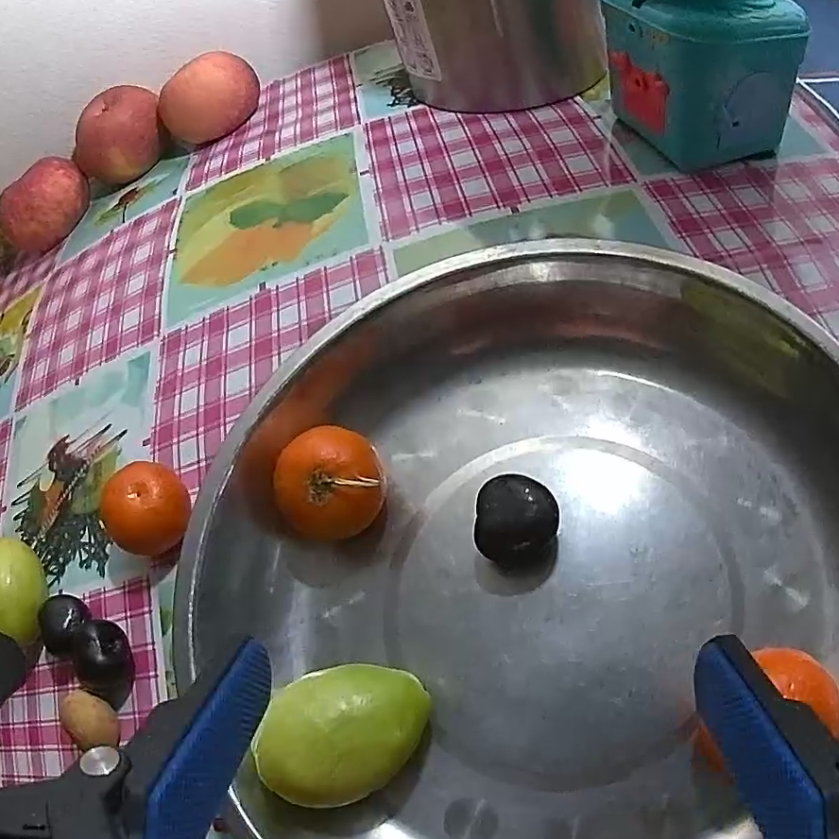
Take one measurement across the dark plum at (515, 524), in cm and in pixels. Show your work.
Physical span ~ 2.5 cm
Endpoints: (474, 522), (559, 527)
Span in the image = sqrt((559 - 474)**2 + (527 - 522)**2) = 85 px
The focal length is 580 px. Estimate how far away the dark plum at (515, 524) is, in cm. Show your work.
Distance from the camera = focal length * physical span / span in the image = 580 * 2.5 / 85 = 17.1 cm
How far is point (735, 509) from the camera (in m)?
0.17
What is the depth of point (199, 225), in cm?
28.2
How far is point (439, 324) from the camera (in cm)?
19.8
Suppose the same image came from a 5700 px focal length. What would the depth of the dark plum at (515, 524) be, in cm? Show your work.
Distance from the camera = focal length * physical span / span in the image = 5700 * 2.5 / 85 = 167.6 cm
